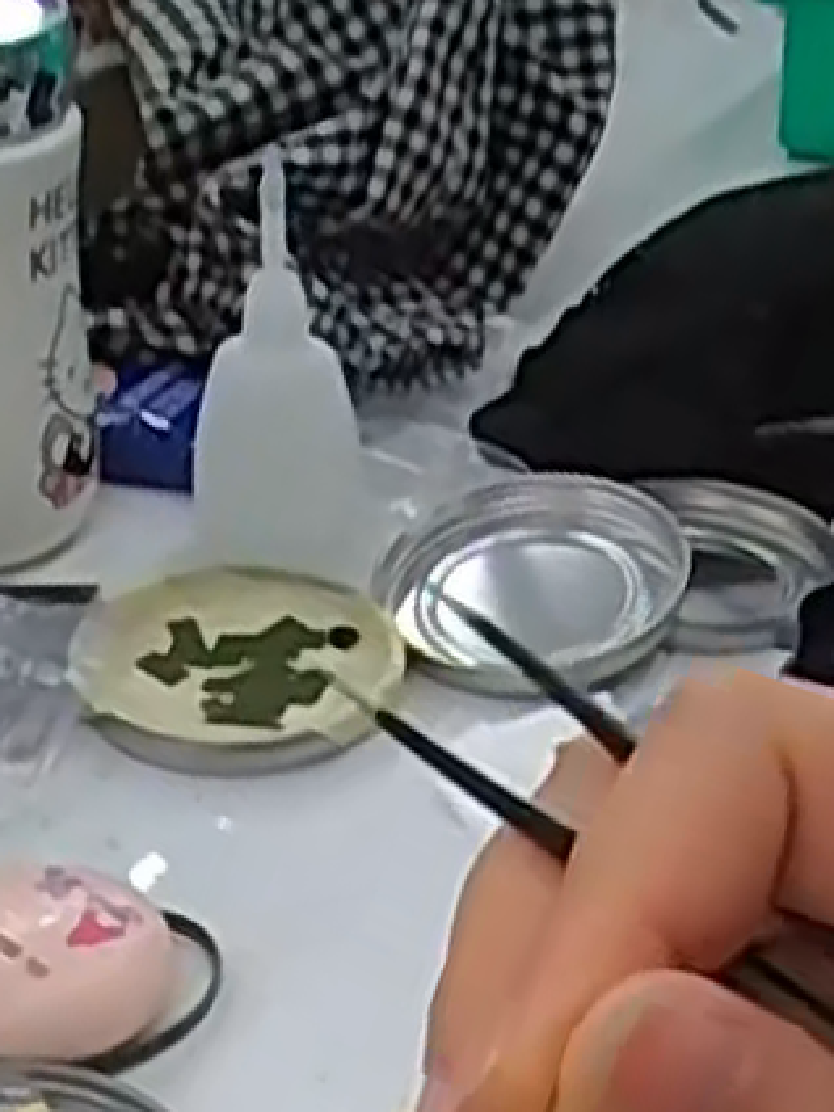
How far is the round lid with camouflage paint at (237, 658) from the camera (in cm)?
47.6
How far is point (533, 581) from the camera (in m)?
0.484
